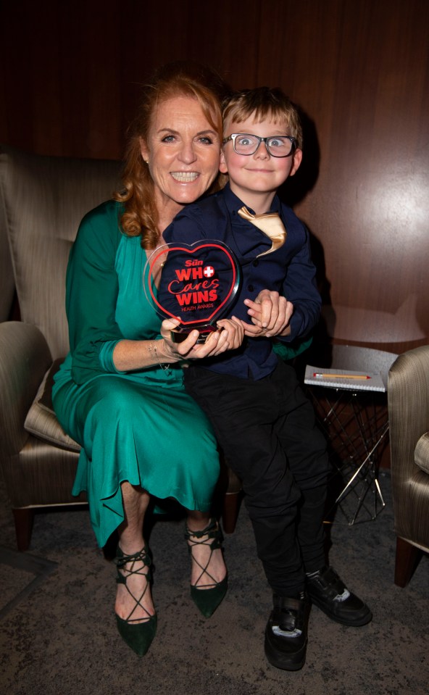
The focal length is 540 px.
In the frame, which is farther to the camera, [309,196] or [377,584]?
[309,196]

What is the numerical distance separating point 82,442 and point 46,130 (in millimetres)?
1511

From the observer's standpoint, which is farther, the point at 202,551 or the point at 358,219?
the point at 358,219

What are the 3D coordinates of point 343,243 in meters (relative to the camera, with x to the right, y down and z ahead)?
(0.50, -0.41, 2.11)

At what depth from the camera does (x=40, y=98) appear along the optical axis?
227 centimetres

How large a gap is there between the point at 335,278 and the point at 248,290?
90 cm

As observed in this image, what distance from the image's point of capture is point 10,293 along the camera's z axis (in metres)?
1.99

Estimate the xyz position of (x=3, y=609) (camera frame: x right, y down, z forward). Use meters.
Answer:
(-0.58, 0.72, 1.48)

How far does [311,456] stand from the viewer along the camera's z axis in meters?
1.43

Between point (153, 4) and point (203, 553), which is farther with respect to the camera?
point (153, 4)

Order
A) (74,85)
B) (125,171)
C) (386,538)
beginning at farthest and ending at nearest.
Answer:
(74,85), (386,538), (125,171)

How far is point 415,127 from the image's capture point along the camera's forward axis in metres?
1.90

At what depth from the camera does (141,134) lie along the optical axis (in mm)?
1480

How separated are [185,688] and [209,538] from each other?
14.9 inches

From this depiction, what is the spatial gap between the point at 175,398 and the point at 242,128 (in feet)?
2.33

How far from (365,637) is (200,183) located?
1.27 meters

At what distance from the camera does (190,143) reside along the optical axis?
1.39m

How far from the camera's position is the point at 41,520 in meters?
1.87

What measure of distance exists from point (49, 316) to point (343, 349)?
3.55 ft

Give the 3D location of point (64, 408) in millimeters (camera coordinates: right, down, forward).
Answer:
(-406, 165, 1463)

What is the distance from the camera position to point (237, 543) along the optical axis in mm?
1776

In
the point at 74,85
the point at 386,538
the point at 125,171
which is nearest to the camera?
the point at 125,171

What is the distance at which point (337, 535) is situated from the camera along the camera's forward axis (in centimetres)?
184
